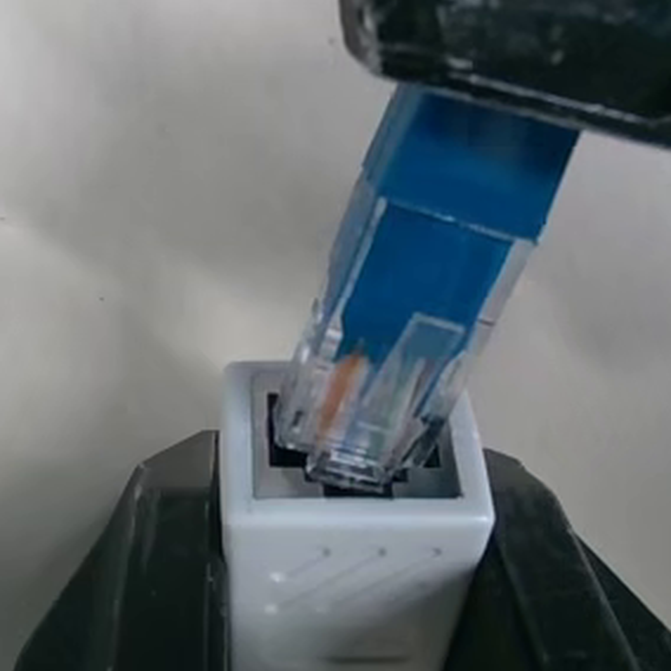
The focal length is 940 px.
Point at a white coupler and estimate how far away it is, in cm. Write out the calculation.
Pixel: (357, 594)
Edges: (225, 548), (483, 548)
Size in the image = 483 - 225 = 258 px
Real size: about 2.0 cm
Depth = focal length * real size / size in the image = 940 * 2.0 / 258 = 7.3 cm
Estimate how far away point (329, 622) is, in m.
0.076
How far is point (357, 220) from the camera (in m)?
0.064
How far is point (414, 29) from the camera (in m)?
0.055
